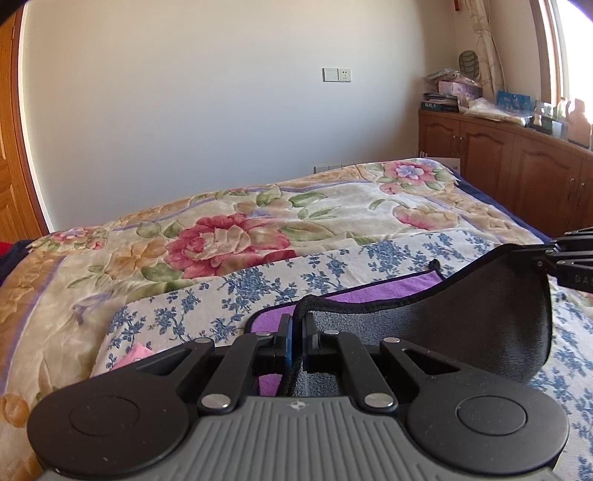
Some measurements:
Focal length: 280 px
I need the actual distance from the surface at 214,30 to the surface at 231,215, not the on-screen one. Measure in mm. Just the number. 1172
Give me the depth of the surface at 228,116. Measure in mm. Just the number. 1298
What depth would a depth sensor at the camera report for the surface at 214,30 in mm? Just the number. 1025
